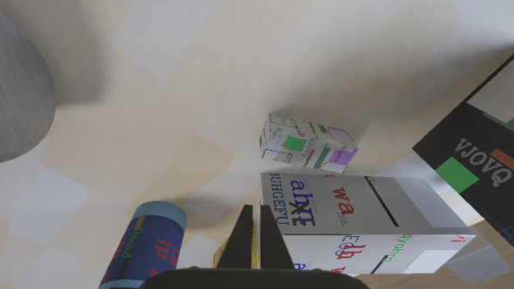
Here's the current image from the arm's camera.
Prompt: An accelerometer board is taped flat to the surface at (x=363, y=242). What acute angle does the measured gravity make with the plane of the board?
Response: 90 degrees.

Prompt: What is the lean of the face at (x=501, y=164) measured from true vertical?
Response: 0 degrees.

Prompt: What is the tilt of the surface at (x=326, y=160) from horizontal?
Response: 0 degrees.

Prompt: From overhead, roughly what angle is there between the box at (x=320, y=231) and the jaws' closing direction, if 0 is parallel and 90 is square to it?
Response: 5 degrees.

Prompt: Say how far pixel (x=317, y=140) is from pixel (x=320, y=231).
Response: 6 cm.

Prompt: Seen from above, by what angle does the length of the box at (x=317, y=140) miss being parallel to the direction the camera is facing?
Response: 70 degrees.

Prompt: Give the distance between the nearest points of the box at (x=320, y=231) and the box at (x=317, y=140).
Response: 2 cm.

